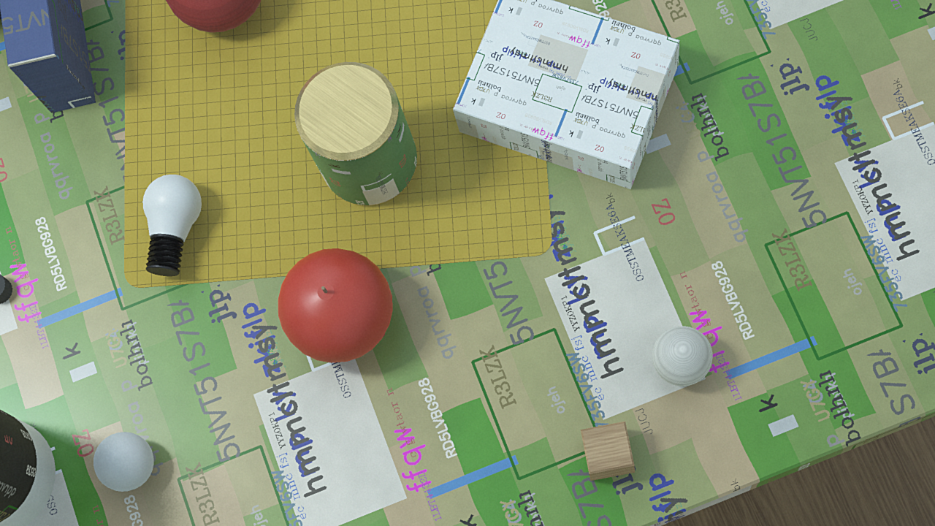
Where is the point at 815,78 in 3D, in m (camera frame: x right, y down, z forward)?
(0.262, -0.139, 1.271)

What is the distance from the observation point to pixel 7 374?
4.168 feet

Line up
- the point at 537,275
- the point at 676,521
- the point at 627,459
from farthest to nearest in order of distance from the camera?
1. the point at 676,521
2. the point at 537,275
3. the point at 627,459

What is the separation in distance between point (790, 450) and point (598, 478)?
137 mm

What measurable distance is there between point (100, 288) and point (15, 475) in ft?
0.571

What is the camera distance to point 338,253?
120.4 cm

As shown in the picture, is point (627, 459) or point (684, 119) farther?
point (684, 119)

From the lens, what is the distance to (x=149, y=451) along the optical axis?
121.6cm

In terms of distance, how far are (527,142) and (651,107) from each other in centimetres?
9.5

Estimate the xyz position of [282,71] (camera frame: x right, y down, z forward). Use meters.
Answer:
(-0.145, -0.150, 1.316)

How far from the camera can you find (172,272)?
125.6 cm

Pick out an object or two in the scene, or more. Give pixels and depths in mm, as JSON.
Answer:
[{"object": "ball", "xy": [682, 356], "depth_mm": 1179}, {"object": "can", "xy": [356, 133], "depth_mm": 1177}]

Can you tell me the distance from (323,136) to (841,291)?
390mm

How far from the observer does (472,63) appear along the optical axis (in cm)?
124.9

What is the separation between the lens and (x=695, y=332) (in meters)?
1.191

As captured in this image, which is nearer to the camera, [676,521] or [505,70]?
[505,70]

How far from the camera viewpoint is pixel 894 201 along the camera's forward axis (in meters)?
1.239

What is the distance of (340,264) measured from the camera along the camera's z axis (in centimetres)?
119.3
